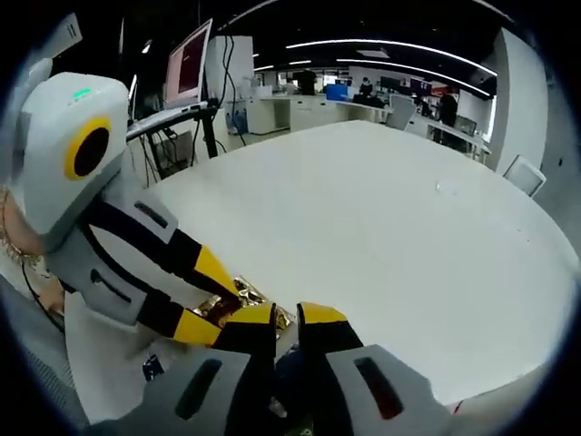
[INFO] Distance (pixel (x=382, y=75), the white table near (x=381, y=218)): 553.9 cm
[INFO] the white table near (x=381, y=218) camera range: 22.0 cm
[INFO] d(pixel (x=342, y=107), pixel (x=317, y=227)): 248.7 cm
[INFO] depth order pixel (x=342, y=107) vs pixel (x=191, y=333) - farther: pixel (x=342, y=107)
